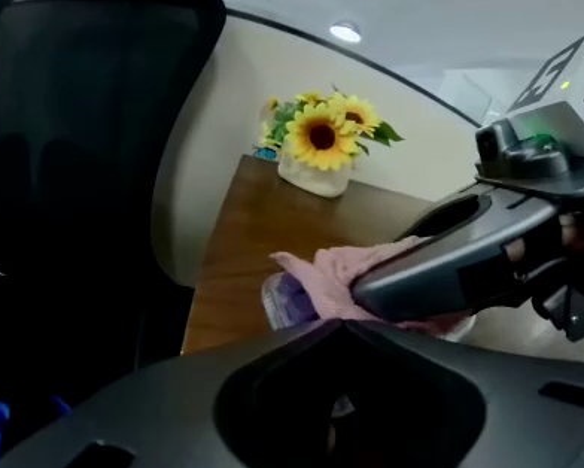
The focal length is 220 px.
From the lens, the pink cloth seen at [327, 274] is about 13 centimetres away.
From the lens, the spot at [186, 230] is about 53 centimetres away.
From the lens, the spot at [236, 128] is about 43 centimetres away.
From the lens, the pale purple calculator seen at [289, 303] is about 14 centimetres away.
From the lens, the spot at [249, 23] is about 32 centimetres away.
